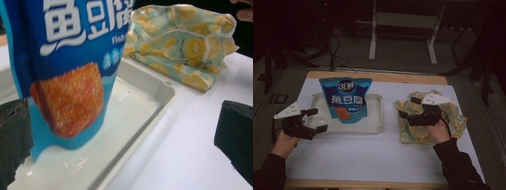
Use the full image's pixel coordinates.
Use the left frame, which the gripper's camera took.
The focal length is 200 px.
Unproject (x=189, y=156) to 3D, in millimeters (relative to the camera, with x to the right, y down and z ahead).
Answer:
(82, 80, 265)

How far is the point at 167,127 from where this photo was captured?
0.969 feet

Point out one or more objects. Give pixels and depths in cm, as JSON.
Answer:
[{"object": "bag", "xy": [68, 60], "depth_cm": 15.5}, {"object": "tray", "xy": [149, 87], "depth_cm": 33.7}]

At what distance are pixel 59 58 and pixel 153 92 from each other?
0.213 metres

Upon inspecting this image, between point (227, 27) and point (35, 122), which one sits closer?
point (35, 122)

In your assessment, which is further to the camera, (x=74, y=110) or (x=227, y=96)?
(x=227, y=96)

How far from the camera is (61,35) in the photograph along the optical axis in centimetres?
14.2

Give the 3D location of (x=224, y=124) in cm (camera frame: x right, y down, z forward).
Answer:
(4.2, 1.3, 9.0)

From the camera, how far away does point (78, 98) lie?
18.2 cm

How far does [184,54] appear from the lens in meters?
0.403

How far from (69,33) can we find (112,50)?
61 millimetres

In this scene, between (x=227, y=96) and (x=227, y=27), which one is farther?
(x=227, y=27)

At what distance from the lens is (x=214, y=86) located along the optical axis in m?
0.429

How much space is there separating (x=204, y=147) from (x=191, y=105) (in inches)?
3.51

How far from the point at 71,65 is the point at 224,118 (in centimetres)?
11.7

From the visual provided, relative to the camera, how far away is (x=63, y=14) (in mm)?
139

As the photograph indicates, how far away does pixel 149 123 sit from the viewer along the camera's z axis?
29.1cm

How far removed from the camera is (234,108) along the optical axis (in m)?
0.086
